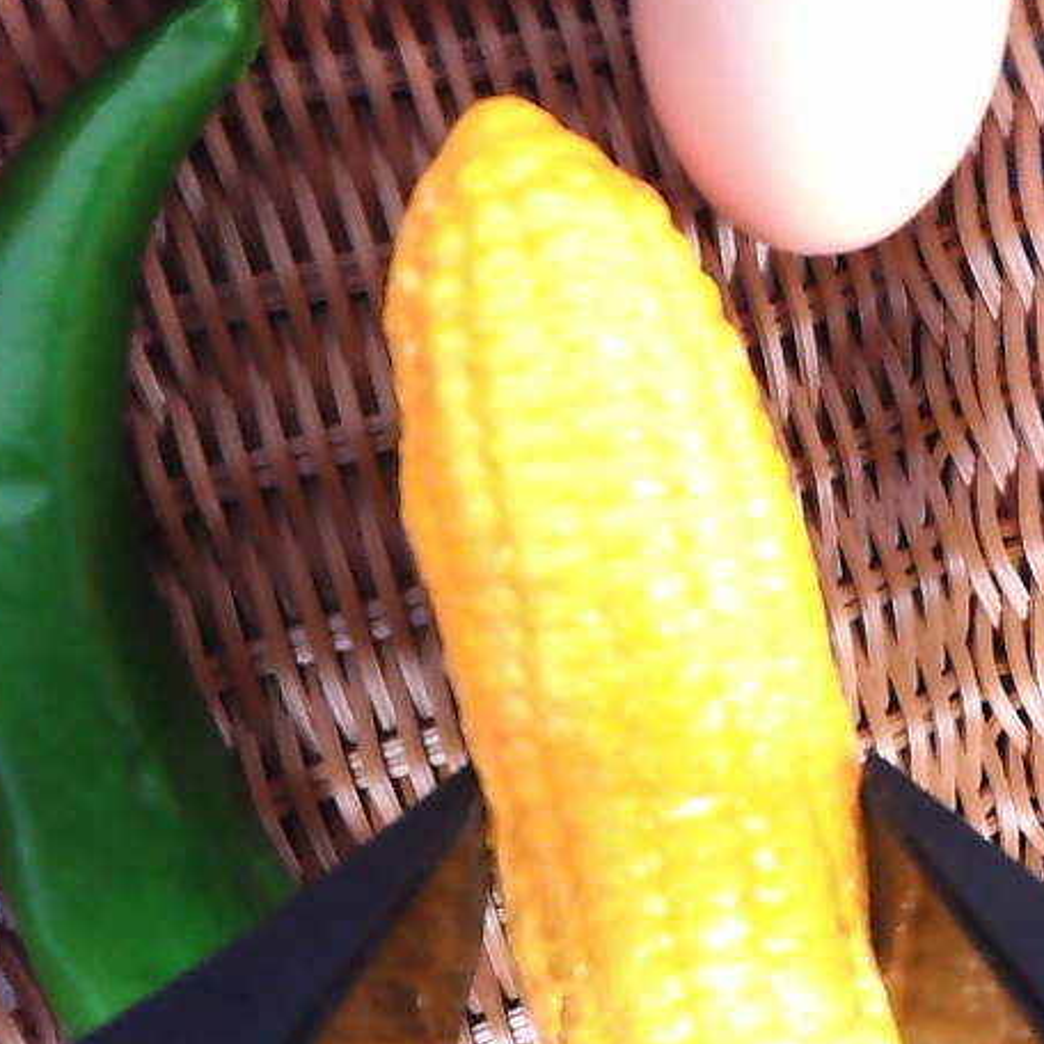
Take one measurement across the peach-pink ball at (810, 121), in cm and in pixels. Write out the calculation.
True size ≈ 3.8 cm
Endpoints: (660, 121), (981, 121)
Apparent size = 981 − 660 = 321 px
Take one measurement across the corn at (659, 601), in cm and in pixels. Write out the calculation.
True size ≈ 4.0 cm
Endpoints: (444, 654), (813, 564)
Apparent size = √((813 − 444)² + (654 − 564)²) = 380 px
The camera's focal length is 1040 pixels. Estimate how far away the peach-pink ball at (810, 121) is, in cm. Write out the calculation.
Depth = focal length × true size / apparent size = 1040 × 3.8 / 321 = 12.3 cm
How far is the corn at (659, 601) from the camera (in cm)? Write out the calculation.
Depth = focal length × true size / apparent size = 1040 × 4.0 / 380 = 10.9 cm
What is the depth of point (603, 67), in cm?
14.7
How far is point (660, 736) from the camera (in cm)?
10.1
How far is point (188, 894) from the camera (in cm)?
11.6
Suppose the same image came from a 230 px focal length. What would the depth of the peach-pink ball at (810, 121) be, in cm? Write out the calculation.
Depth = focal length × true size / apparent size = 230 × 3.8 / 321 = 2.7 cm
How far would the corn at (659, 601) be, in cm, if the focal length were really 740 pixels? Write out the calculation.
Depth = focal length × true size / apparent size = 740 × 4.0 / 380 = 7.8 cm
